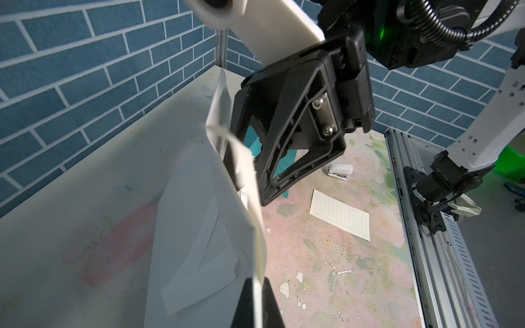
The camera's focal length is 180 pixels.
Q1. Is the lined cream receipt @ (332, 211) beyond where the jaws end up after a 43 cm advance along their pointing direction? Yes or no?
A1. No

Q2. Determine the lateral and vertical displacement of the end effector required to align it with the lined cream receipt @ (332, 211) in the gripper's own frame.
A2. 17.4 cm to the right and 16.9 cm down

